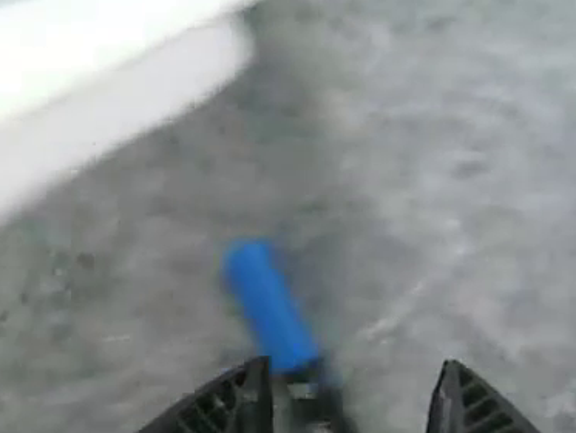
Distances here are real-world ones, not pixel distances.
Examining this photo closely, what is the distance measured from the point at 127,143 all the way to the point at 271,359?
0.053 metres

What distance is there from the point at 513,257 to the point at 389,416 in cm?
4.4

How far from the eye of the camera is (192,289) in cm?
14.1

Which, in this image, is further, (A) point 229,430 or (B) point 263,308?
(B) point 263,308

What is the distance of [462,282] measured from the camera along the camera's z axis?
14.5cm

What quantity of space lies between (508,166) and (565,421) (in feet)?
0.188

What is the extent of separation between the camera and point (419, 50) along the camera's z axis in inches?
6.35

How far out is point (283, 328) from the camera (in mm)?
135

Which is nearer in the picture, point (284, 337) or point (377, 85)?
point (284, 337)

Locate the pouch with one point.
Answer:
(11,54)

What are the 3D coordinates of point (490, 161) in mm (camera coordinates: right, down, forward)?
(46, -12, 156)

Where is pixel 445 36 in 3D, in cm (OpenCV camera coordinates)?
(3.6, -4.1, 16.2)

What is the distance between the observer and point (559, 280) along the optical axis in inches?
5.88

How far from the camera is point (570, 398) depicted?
14.2cm

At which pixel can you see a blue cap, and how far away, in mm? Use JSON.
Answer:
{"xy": [267, 305], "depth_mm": 136}

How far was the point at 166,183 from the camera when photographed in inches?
5.73

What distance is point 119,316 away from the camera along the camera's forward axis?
139 mm

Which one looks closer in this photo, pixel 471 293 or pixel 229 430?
pixel 229 430
